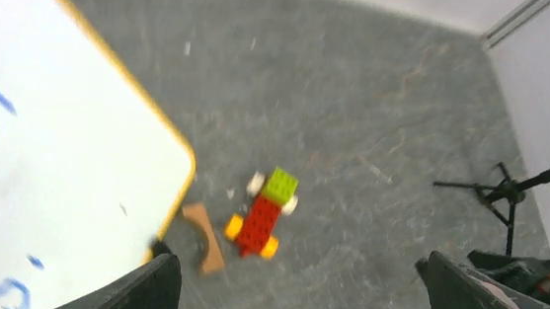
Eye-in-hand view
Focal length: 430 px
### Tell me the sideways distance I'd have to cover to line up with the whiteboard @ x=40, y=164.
The lateral shift required before the jaws line up with the whiteboard @ x=40, y=164 is 20.1 centimetres to the left.

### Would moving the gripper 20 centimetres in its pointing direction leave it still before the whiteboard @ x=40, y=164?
No

